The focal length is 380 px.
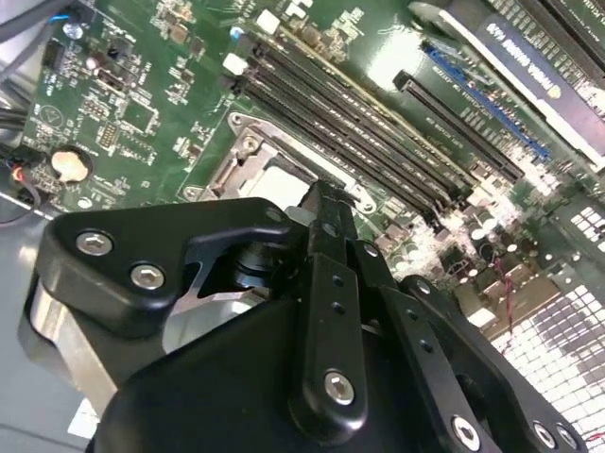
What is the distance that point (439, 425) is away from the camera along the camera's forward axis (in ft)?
0.206

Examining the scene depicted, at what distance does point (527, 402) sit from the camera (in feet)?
0.269

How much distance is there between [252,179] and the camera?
0.217m

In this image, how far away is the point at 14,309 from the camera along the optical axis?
0.186m

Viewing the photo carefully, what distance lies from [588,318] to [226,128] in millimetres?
226

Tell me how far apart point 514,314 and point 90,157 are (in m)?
0.281

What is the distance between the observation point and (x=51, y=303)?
7.0 cm

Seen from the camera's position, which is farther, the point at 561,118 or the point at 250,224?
the point at 561,118

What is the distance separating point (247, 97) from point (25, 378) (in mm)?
170

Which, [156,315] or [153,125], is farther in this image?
[153,125]

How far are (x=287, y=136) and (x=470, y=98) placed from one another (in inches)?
3.86

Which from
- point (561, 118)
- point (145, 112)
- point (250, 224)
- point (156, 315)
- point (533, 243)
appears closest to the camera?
point (156, 315)

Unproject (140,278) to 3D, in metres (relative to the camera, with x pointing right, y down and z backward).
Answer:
(-0.029, 0.010, -0.069)

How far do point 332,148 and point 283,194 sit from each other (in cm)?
3.9

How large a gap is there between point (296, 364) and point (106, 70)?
178mm

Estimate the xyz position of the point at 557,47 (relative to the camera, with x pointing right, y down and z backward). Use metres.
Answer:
(0.124, -0.086, -0.179)

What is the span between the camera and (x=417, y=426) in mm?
67

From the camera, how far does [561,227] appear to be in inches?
8.71

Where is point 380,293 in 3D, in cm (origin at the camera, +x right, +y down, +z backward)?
(2.1, 1.8, -9.7)

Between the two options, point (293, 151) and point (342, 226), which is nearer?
point (342, 226)

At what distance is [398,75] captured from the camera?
7.43 inches

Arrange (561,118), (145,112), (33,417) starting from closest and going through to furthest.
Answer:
(561,118)
(33,417)
(145,112)

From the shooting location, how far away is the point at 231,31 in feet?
0.565
